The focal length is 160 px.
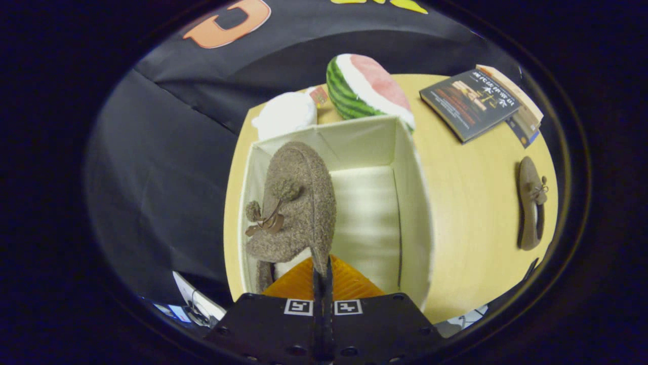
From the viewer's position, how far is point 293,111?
0.953 feet

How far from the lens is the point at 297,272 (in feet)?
0.340

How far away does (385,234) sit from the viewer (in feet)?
0.823

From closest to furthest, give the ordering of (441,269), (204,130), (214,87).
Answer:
(441,269) < (214,87) < (204,130)

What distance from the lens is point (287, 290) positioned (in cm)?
7.8

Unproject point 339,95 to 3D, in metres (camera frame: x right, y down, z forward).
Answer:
(0.020, -0.184, 0.250)

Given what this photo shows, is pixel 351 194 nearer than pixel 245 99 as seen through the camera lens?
Yes

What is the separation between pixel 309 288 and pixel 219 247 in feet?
3.042

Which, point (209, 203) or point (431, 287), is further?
point (209, 203)

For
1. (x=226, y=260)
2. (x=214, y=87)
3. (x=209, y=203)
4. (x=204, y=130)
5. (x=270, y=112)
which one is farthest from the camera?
(x=209, y=203)

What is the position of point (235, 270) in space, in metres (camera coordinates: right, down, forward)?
(-0.272, 0.285, 0.355)

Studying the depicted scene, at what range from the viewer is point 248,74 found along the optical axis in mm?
417

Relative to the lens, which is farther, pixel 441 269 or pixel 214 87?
pixel 214 87

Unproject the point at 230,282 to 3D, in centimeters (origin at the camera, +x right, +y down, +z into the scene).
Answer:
(-31.5, 35.8, 35.6)

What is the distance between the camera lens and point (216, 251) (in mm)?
679

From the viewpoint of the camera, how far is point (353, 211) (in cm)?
28.0

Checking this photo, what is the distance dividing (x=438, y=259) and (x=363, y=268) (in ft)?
0.465

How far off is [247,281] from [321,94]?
1.350ft

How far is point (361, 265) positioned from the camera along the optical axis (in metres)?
0.244

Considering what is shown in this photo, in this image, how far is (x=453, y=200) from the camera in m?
0.240

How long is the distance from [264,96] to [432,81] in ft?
2.095

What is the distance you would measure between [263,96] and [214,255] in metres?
0.965

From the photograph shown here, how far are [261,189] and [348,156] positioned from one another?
140 millimetres
